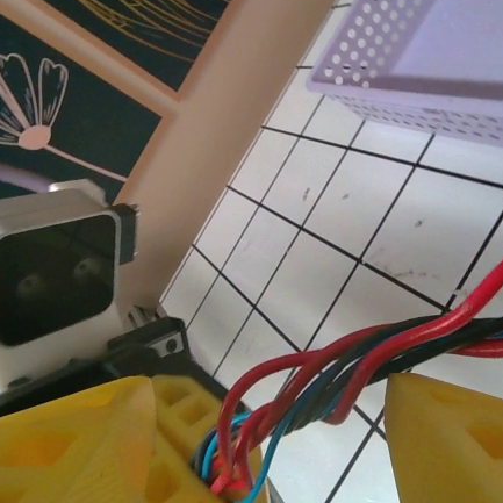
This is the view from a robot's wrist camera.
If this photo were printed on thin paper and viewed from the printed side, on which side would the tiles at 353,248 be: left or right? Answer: Right.
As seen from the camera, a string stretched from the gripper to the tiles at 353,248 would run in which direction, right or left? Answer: Right.
